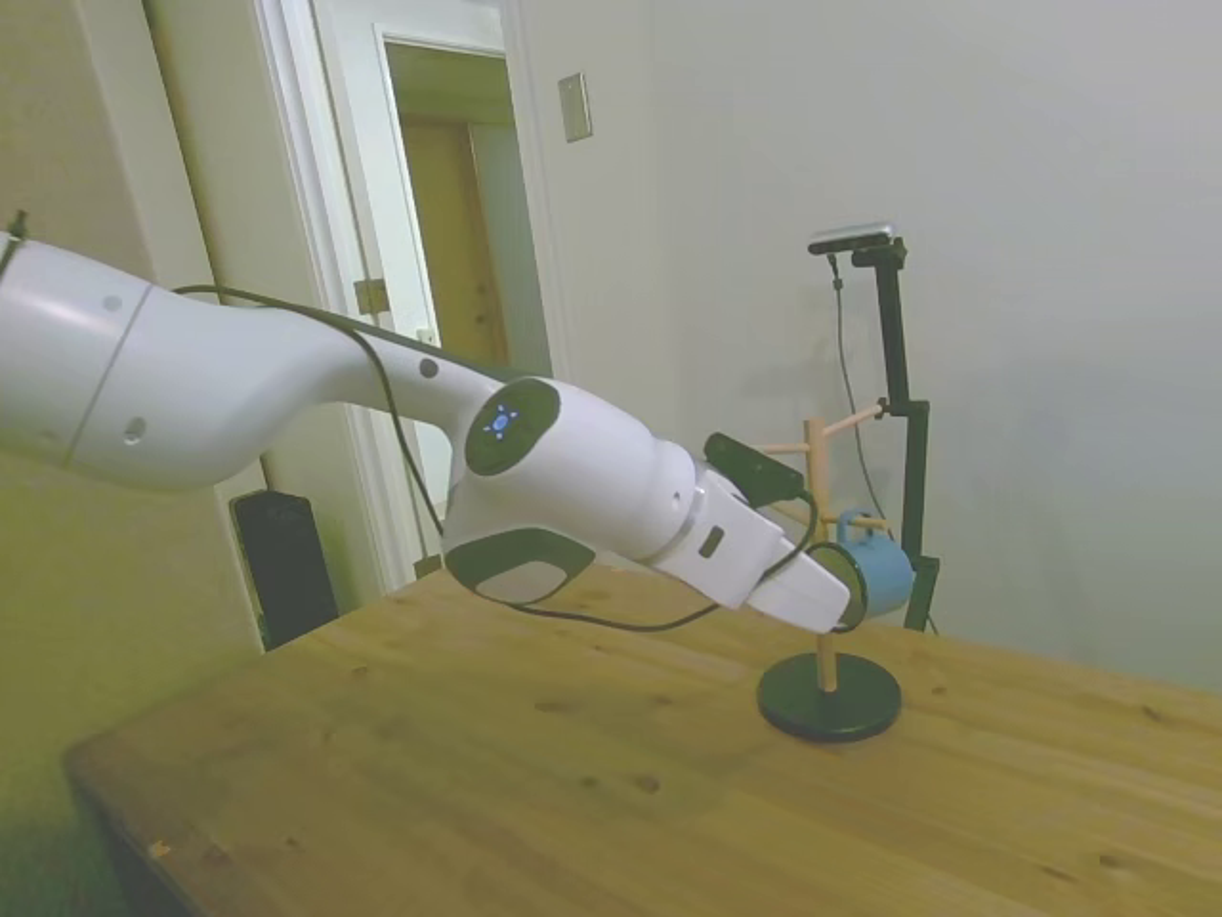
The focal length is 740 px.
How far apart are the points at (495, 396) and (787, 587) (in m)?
0.22
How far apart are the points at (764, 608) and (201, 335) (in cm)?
36.5
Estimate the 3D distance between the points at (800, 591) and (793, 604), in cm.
1.0
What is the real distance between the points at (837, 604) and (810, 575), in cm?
3.5
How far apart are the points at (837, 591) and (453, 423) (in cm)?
30.0
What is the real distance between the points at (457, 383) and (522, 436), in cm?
13.1
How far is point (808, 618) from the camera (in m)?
0.49
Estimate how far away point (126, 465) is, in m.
0.38
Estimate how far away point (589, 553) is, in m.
0.49
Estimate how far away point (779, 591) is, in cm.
47.9
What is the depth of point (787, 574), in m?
0.48
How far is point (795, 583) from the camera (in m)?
0.48
